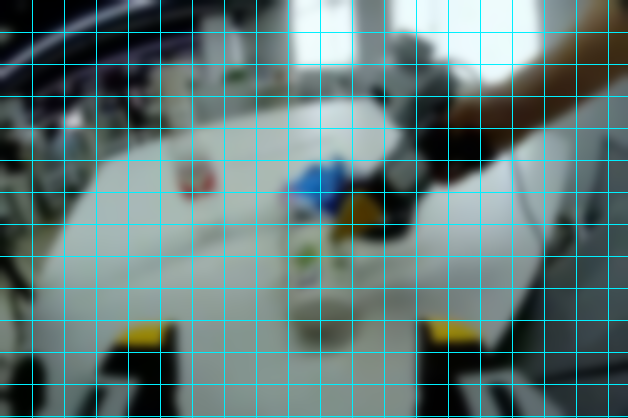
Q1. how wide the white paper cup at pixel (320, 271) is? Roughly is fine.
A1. 2 in

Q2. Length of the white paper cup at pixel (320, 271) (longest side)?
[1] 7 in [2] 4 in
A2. 2

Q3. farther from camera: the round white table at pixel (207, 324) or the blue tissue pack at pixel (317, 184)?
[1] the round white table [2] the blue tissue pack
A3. 2

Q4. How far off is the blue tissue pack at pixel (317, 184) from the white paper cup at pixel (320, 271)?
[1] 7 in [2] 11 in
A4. 1

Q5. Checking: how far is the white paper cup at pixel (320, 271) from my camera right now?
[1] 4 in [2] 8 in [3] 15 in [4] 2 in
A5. 2

